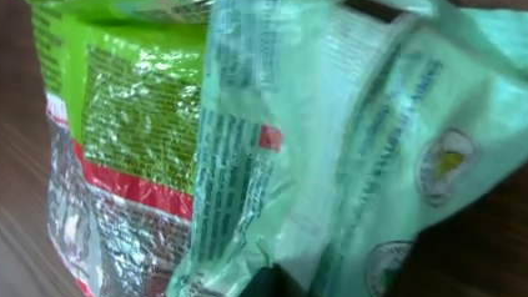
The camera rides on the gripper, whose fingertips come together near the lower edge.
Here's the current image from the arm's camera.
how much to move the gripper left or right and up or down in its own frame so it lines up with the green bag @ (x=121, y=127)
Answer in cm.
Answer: Left by 6.3 centimetres / up by 2.0 centimetres
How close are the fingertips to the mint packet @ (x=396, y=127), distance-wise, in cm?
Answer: ~5.1 centimetres
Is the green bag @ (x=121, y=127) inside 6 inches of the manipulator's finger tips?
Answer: Yes
